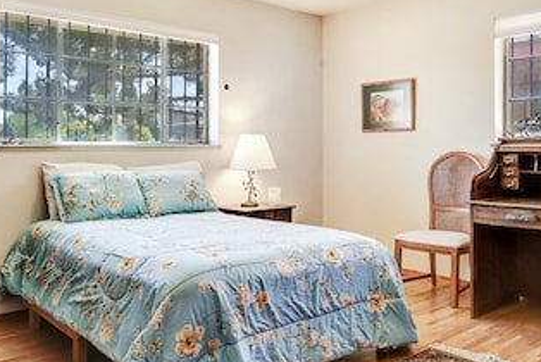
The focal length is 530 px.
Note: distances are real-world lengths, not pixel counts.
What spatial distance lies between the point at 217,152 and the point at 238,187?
1.26 ft

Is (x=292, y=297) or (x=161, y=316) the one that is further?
(x=292, y=297)

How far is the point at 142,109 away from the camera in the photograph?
4187 mm

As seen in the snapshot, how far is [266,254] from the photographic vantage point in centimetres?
242

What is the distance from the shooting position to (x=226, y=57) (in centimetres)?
463

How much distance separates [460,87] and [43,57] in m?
3.22

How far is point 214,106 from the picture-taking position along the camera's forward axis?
180 inches

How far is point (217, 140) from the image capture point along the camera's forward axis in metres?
4.59

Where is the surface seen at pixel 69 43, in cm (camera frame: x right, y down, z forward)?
(-147, -100, 378)

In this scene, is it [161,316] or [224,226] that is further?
[224,226]

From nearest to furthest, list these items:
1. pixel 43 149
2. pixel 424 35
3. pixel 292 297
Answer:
pixel 292 297 < pixel 43 149 < pixel 424 35

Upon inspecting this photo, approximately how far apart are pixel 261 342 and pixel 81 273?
99cm

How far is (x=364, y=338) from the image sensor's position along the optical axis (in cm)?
269

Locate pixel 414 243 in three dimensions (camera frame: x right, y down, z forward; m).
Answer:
(1.04, 0.45, 3.91)

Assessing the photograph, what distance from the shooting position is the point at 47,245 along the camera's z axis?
3073mm

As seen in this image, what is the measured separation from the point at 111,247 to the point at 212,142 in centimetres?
210

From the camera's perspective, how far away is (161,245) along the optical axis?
258 centimetres

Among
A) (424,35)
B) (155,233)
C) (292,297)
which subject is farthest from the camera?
(424,35)

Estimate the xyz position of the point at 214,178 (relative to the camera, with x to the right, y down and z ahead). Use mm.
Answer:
(-493, -27, 4592)

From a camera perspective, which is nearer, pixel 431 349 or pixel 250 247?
pixel 250 247

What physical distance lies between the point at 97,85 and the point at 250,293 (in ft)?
7.85

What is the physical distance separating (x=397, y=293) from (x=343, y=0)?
301 cm

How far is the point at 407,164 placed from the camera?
15.5ft
